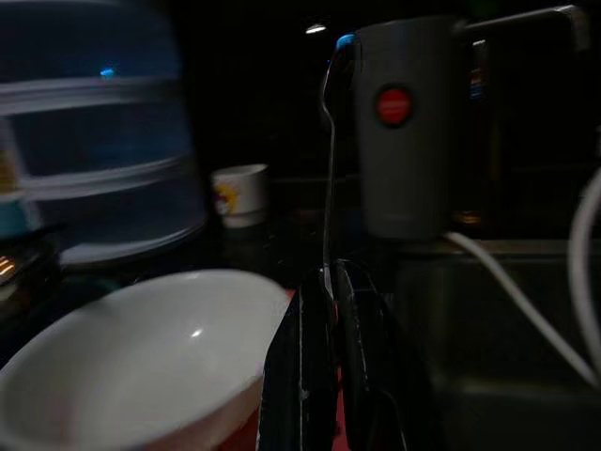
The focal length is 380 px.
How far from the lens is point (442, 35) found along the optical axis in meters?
0.401

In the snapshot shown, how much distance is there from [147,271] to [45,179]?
181mm

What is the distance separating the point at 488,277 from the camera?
455 mm

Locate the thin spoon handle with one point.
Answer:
(329,187)

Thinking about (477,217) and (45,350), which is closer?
(45,350)

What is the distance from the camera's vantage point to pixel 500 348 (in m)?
0.464

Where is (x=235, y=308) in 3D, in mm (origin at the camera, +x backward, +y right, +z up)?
(-264, -45, -62)

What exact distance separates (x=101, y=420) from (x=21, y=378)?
0.046m

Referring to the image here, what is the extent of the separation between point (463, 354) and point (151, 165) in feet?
1.523

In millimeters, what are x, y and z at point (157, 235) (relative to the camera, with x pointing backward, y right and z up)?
(-514, -193, -22)

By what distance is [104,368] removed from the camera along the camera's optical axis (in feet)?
0.754

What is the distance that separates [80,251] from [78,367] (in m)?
0.317

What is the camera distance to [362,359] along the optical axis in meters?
0.069

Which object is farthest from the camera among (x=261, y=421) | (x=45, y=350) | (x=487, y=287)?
(x=487, y=287)

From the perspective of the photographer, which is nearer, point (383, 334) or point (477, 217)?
point (383, 334)

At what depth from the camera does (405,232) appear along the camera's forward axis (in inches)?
18.46

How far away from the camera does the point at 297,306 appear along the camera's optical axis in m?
0.084

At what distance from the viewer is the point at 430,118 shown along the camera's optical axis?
423 mm
